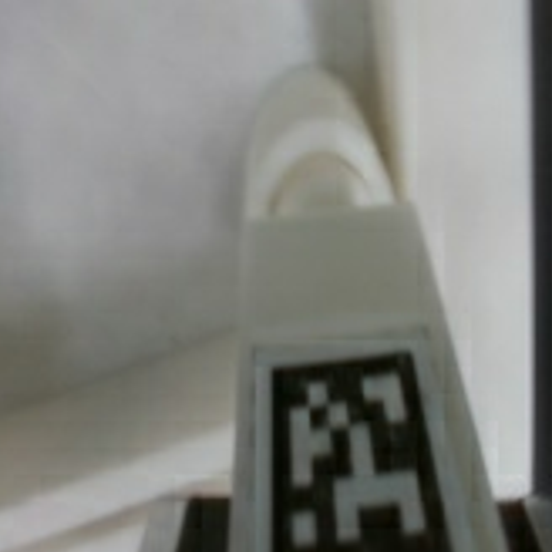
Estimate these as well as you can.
- nearest to cam (the point at (516, 196)|the point at (126, 85)): The point at (516, 196)
- real distance the point at (146, 304) to the point at (126, 85): 33 mm
- range to the point at (42, 459): 134 mm
- estimated depth of the point at (244, 15): 128 mm
- the point at (109, 227) camera distance: 140 mm
- the point at (146, 304) distance to camera: 145 mm
